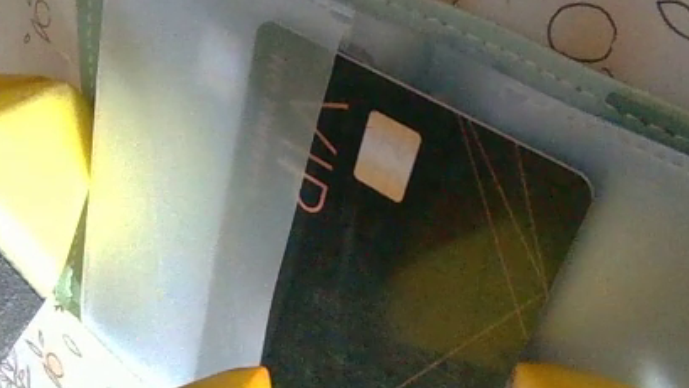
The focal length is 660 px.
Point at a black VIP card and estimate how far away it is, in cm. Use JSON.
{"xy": [433, 231], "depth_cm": 9.0}
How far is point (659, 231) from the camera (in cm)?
7.7
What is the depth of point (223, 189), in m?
0.112
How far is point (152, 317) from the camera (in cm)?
13.5
